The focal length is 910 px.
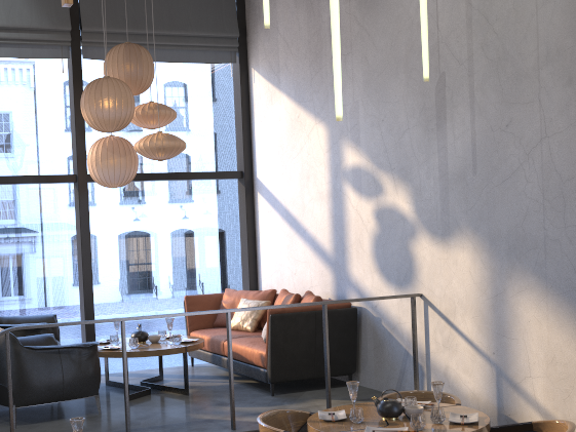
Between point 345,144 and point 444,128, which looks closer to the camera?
point 444,128

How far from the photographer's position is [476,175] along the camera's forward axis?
6.39m

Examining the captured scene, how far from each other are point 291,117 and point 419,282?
262cm

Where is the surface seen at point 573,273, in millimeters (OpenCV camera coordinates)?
(1712, 349, 5577)

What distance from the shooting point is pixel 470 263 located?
648 centimetres

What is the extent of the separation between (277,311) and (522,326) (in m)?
2.21

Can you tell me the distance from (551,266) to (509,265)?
1.30ft

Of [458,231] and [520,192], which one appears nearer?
[520,192]

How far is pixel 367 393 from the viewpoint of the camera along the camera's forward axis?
24.8 feet

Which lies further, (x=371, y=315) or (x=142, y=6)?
(x=142, y=6)

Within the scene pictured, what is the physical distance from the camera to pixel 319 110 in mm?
8440

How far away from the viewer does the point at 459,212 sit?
658 cm

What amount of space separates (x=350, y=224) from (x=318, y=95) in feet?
4.21

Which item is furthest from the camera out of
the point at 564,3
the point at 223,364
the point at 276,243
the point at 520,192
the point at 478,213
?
the point at 276,243

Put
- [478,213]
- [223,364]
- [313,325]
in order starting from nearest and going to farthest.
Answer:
[478,213], [313,325], [223,364]

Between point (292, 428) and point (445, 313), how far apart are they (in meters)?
1.53

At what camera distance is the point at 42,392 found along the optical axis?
6.71 m

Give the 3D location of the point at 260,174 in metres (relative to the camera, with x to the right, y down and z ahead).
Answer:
(-0.30, -0.43, 9.70)

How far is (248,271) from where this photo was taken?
982 centimetres

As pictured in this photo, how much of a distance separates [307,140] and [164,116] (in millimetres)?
1370

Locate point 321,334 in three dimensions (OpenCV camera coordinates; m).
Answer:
(0.28, 1.00, 7.69)

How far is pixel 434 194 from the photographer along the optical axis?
6.84 metres

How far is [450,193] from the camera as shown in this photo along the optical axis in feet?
21.9
